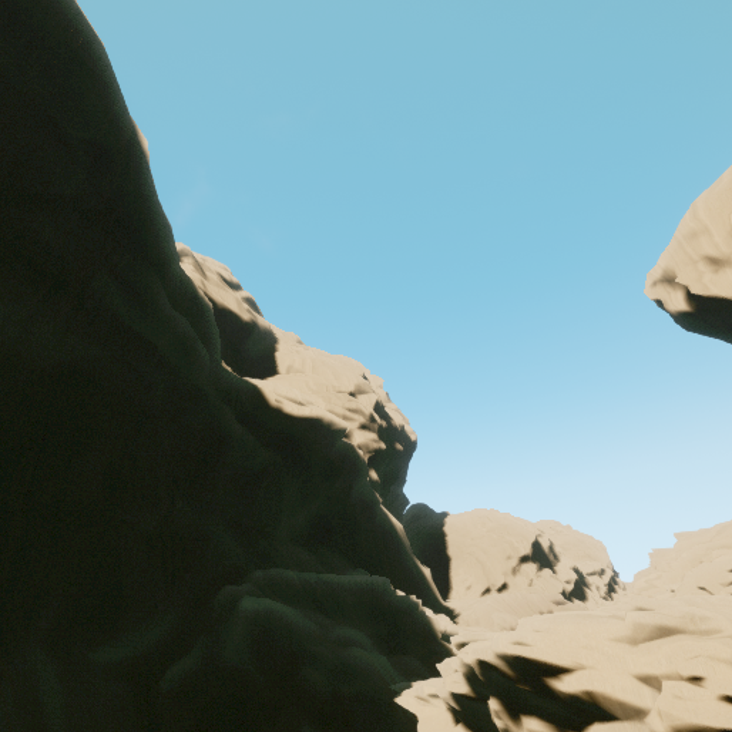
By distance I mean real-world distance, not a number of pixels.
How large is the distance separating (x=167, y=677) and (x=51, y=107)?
20942mm

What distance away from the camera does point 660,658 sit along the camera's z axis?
661cm

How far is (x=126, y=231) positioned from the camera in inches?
737

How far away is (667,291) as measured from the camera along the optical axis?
27.1 m

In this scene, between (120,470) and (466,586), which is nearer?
(120,470)

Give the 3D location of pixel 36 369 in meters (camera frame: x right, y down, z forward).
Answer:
(-11.52, 0.21, 15.89)

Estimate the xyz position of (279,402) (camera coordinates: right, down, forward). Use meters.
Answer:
(-5.89, 2.61, 30.69)

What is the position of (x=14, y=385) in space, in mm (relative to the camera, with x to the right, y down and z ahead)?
(-11694, 716, 15108)

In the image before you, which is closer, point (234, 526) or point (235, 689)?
point (235, 689)

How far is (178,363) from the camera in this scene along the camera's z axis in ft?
71.0

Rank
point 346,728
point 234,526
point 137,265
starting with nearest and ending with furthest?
point 346,728
point 137,265
point 234,526

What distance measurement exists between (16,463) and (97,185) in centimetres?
1152

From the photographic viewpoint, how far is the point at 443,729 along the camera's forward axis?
1016cm

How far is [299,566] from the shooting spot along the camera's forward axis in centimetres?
2417

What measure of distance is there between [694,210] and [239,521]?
28669 mm

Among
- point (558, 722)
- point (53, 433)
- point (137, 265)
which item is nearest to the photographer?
point (558, 722)

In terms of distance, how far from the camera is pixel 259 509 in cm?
2504

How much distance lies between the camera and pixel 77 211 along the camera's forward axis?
17.8 meters

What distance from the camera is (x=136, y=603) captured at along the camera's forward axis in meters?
14.7

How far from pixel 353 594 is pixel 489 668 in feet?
52.1

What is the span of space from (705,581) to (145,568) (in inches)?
777

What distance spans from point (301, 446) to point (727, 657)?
89.0 feet

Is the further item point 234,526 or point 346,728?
point 234,526
